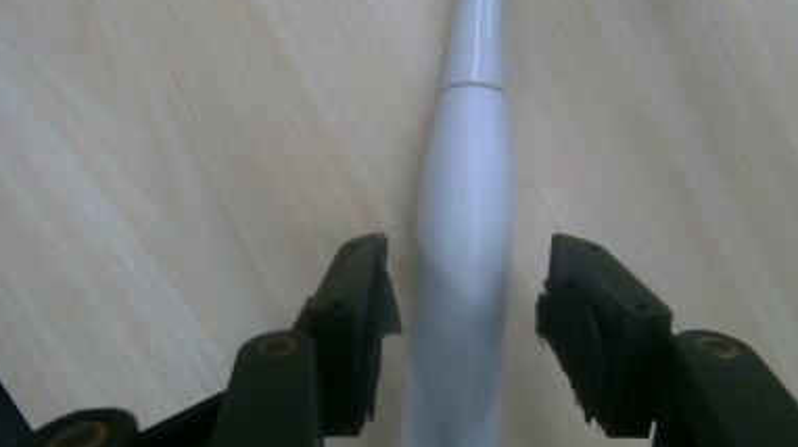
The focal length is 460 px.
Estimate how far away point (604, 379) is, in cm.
7.2
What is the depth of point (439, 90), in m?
0.122
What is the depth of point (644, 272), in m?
0.136
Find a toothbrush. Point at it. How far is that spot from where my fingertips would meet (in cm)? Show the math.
Where the fingertips would meet: pixel (461, 264), depth ≈ 11.2 cm
Toothbrush: pixel (464, 212), depth ≈ 11.1 cm
Ahead = object depth - fingertip depth = 11.1 - 11.2 = -0.1 cm
Right of the fingertips ≈ 0.1 cm
Down from the fingertips ≈ -1.3 cm
Distance = √(ahead² + right² + down²) = √((-0.1)² + 0.1² + (-1.3)²) = 1.3 cm
